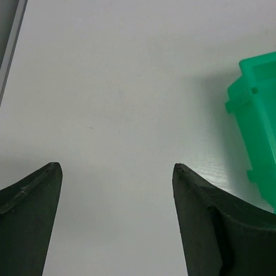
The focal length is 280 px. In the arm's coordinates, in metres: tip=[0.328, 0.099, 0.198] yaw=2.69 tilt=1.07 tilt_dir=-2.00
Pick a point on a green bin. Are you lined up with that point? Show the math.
Green bin: pixel (265, 142)
Where the gripper would land if lowered straight down: (127, 181)
Error right in the image ~ 0.142 m
Error up in the image ~ 0.037 m
Image right, in the arm's axes = (cos(yaw), sin(yaw)) = (cos(2.69), sin(2.69)) = (-0.900, 0.436)
Image up, in the arm's axes = (-sin(yaw), cos(yaw)) = (-0.436, -0.900)
Move = error right * image right + error up * image up = 0.142 * (-0.900, 0.436) + 0.037 * (-0.436, -0.900) = (-0.144, 0.029) m
Goal = tip + move = (0.328, 0.099) + (-0.144, 0.029) = (0.184, 0.128) m
Length of the move = sqrt((-0.144)**2 + 0.029**2) = 0.147 m
Lined up (within 0.02 m)? 0.147 >= 0.02, so no
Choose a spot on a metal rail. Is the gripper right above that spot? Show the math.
Metal rail: pixel (2, 84)
Where the gripper would land if lowered straight down: (127, 181)
Error right in the image ~ -0.178 m
Error up in the image ~ 0.136 m
Image right, in the arm's axes = (cos(yaw), sin(yaw)) = (cos(2.69), sin(2.69)) = (-0.900, 0.436)
Image up, in the arm's axes = (-sin(yaw), cos(yaw)) = (-0.436, -0.900)
Move = error right * image right + error up * image up = -0.178 * (-0.900, 0.436) + 0.136 * (-0.436, -0.900) = (0.101, -0.200) m
Goal = tip + move = (0.328, 0.099) + (0.101, -0.200) = (0.429, -0.101) m
Length of the move = sqrt(0.101**2 + (-0.200)**2) = 0.224 m
Lined up (within 0.02 m)? 0.224 >= 0.02, so no
